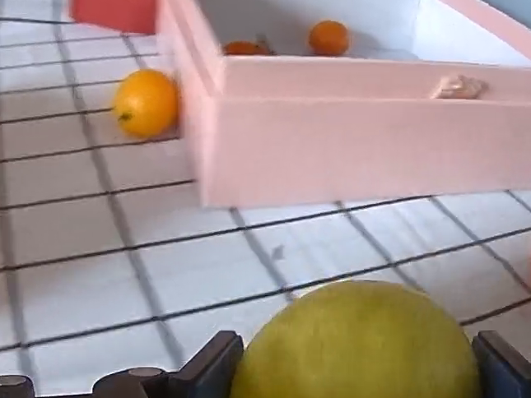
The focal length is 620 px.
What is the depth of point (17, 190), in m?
0.239
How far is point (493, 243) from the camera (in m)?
0.274
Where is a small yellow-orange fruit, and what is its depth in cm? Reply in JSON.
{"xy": [146, 102], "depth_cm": 28.0}
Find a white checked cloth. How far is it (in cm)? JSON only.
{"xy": [22, 228], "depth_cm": 22.0}
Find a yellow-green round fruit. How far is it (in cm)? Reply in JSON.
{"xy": [356, 392], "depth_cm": 11.6}
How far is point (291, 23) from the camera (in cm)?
42.2
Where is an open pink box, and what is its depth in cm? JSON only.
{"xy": [393, 137], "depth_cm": 26.9}
